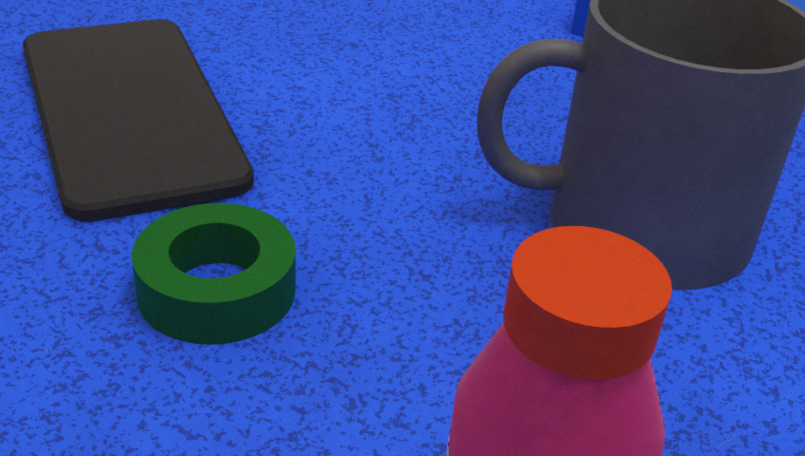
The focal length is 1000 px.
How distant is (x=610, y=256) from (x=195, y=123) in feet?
0.941

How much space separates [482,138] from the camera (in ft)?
1.263

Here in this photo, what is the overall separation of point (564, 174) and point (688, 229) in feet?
0.179

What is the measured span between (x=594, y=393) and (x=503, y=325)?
0.024 metres

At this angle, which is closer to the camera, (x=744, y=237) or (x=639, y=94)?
(x=639, y=94)

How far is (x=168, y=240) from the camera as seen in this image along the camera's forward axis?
35.7cm

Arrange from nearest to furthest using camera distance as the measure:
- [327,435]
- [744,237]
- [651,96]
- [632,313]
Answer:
[632,313]
[327,435]
[651,96]
[744,237]

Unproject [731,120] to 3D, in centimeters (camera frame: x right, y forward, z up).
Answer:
(11.2, 34.0, 3.7)

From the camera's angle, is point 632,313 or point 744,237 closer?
point 632,313

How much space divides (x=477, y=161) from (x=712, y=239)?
0.384 feet

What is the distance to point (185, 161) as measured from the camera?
1.370 feet

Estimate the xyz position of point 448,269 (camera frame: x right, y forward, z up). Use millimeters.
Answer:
(18, 385, -16)

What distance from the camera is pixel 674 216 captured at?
36.4 centimetres

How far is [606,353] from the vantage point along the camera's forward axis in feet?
0.591

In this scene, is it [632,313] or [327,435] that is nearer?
[632,313]

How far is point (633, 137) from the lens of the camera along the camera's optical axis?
35.4 cm

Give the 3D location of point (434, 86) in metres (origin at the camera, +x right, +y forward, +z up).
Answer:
(0.016, 0.502, 0.071)

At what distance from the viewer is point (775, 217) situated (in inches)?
16.89

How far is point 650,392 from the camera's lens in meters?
0.197

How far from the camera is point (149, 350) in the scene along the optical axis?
339 mm

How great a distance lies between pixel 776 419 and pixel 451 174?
171 mm

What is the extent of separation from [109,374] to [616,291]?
201 mm

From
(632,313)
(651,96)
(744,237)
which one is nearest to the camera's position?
(632,313)
